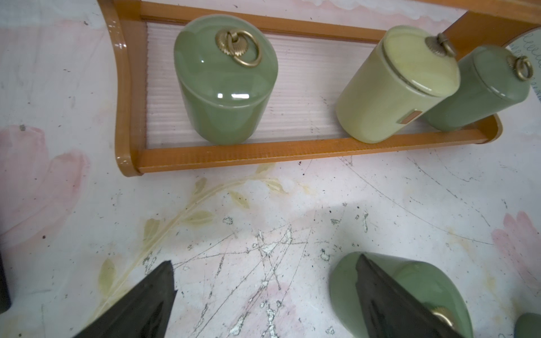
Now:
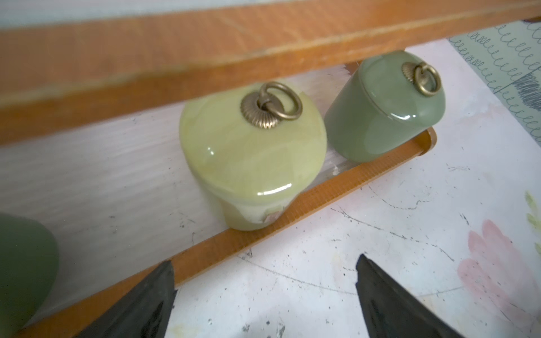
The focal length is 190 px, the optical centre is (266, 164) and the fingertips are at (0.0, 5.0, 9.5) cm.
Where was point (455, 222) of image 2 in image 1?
[496, 202]
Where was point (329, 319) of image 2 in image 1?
[396, 222]
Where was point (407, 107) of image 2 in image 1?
[502, 85]
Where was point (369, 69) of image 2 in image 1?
[479, 54]
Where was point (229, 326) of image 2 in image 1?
[335, 199]
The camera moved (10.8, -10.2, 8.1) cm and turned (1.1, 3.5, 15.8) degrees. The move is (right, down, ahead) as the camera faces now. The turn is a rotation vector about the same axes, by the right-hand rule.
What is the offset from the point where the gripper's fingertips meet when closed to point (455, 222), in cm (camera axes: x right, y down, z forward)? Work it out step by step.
In image 1: (496, 202)
Lens distortion: small
With the camera's turn undone = (496, 202) rotated by (-1.1, -3.5, -15.8) degrees = (472, 145)
Shift in y = 145 − 222 = -77 px
Pixels from centre = 145 − 164 = -19 px
Depth = (focal length × move down − pixels from centre × move ahead) ÷ shift = (190 × (-10.2) − (-19) × 8.1) ÷ (-77) = (-1938 − (-153.9)) ÷ (-77) = -1784.1 ÷ (-77) = 23.2 cm
Right of the camera ≈ 23.1 cm
Down from the camera ≈ 6.6 cm
Offset = (right, down, depth) − fingertips = (23.1, 6.6, 23.2) − (0.0, 5.0, 9.5) = (23.1, 1.6, 13.7) cm
If I closed now, would that point be between the fingertips? no
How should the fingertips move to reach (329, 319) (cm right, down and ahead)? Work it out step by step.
In image 1: (396, 222)
Lens distortion: small
With the camera's turn undone = (396, 222) rotated by (-1.1, -3.5, -15.8) degrees = (391, 189)
Shift in y = 189 − 319 = -130 px
Pixels from centre = 189 − 164 = 25 px
Depth = (focal length × move down − pixels from centre × move ahead) ÷ shift = (190 × (-10.2) − 25 × 8.1) ÷ (-130) = (-1938 − 202.5) ÷ (-130) = -2140.5 ÷ (-130) = 16.5 cm
Right of the camera ≈ 5.5 cm
Down from the camera ≈ 12.7 cm
Offset = (right, down, depth) − fingertips = (5.5, 12.7, 16.5) − (0.0, 5.0, 9.5) = (5.5, 7.7, 7.0) cm
If I closed now, would that point be between the fingertips? no
